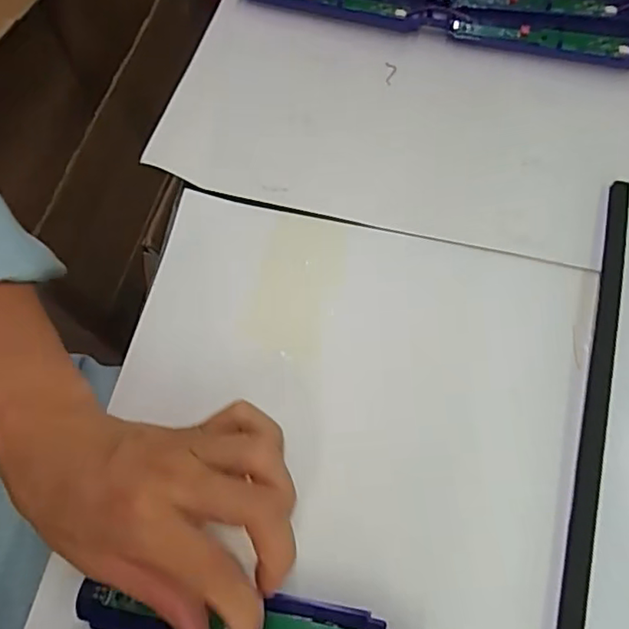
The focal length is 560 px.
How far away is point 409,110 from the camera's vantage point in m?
0.422

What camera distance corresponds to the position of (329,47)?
44.8 cm

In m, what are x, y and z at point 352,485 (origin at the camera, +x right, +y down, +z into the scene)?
(0.024, 0.109, 0.358)

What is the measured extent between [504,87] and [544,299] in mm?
179

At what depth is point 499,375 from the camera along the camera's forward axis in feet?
1.156

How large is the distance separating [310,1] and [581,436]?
1.282ft

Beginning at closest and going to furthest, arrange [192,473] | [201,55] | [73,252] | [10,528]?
[192,473] < [10,528] < [201,55] < [73,252]

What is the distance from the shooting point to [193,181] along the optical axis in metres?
0.391

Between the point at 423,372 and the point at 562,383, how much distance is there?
86mm

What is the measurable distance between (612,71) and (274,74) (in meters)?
0.264

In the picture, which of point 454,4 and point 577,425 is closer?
point 577,425

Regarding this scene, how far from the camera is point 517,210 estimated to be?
0.385 meters

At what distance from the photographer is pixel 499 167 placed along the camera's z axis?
15.64 inches

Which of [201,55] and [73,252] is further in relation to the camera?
[73,252]

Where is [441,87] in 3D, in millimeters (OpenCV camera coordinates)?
(99, -178, 429)

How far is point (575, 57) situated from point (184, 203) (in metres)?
0.325

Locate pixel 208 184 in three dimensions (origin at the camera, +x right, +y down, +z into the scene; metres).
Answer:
(-0.074, -0.091, 0.392)

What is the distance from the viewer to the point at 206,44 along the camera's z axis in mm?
447

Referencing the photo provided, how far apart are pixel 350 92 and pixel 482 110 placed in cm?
10.2

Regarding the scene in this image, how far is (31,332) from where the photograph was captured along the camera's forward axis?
307 mm

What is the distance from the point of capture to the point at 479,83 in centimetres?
42.9

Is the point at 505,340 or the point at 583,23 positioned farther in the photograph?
the point at 583,23

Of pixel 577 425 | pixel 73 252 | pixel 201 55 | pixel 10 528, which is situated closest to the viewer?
pixel 577 425
